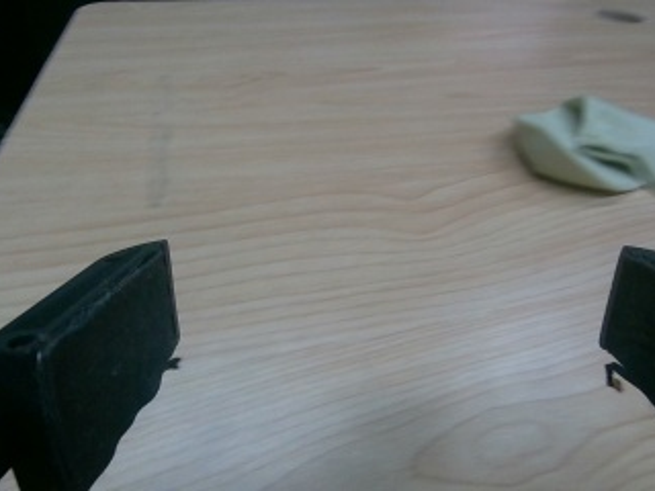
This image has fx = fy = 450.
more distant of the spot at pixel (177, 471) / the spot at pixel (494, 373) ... The spot at pixel (494, 373)
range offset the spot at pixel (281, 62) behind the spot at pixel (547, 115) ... 8.1 centimetres
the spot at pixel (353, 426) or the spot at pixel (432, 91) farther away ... The spot at pixel (432, 91)
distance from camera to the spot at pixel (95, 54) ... 35.1 centimetres
